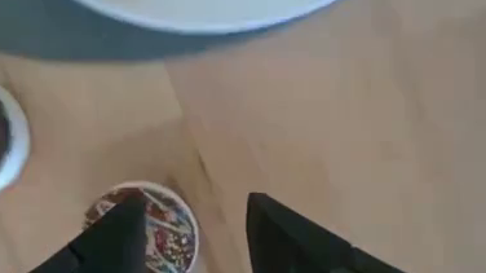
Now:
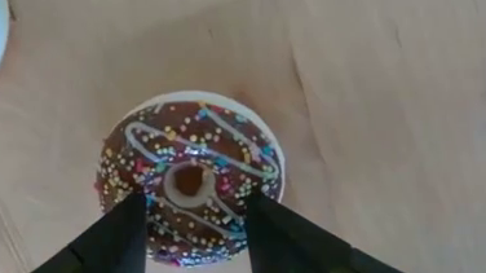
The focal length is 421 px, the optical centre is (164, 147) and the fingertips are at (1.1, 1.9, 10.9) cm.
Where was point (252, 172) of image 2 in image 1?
[172, 229]
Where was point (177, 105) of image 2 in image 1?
[126, 189]
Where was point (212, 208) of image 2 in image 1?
[152, 256]
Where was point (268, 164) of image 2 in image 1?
[182, 224]
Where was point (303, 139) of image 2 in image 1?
[212, 210]
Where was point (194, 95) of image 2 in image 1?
[137, 183]
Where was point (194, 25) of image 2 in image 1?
[135, 141]
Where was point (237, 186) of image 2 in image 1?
[165, 240]
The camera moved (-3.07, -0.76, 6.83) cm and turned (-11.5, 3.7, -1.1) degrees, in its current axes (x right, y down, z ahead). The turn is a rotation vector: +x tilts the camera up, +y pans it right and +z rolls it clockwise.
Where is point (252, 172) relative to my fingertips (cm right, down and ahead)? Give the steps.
Match in image 1: (172, 229)
Lens distortion: small
Without the rotation = (172, 229) rotated by (11.5, -3.7, 1.1) degrees = (144, 143)
Disparity in x = 144 − 252 = -108 px
Pixels from centre = 144 − 164 = -20 px
Depth = (focal length × move right − pixels from centre × move ahead) / disparity = (421 × (-3.07) − (-20) × 6.83) / (-108) = (-1292.47 − (-136.6)) / (-108) = -1155.87 / (-108) = 10.7 cm
Right of the camera = (x − centre x) × depth / focal length = (252 − 164) × 10.7 / 421 = 2.2 cm
Down from the camera = (y − centre y) × depth / focal length = (172 − 147) × 10.7 / 421 = 0.6 cm
Offset = (right, down, depth) − fingertips = (2.2, 0.6, 10.7) − (1.1, 1.9, 10.9) = (1.1, -1.3, -0.2) cm
Between the fingers? maybe
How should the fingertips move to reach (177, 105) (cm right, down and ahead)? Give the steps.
Match in image 1: (126, 189)
Lens distortion: small
Without the rotation = (126, 189) rotated by (11.5, -3.7, 1.1) degrees = (98, 103)
Disparity in x = 98 − 177 = -79 px
Pixels from centre = 98 − 164 = -66 px
Depth = (focal length × move right − pixels from centre × move ahead) / disparity = (421 × (-3.07) − (-66) × 6.83) / (-79) = (-1292.47 − (-450.78)) / (-79) = -841.69 / (-79) = 10.7 cm
Right of the camera = (x − centre x) × depth / focal length = (177 − 164) × 10.7 / 421 = 0.3 cm
Down from the camera = (y − centre y) × depth / focal length = (105 − 147) × 10.7 / 421 = -1.1 cm
Offset = (right, down, depth) − fingertips = (0.3, -1.1, 10.7) − (1.1, 1.9, 10.9) = (-0.8, -3.0, -0.2) cm
Between the fingers? no
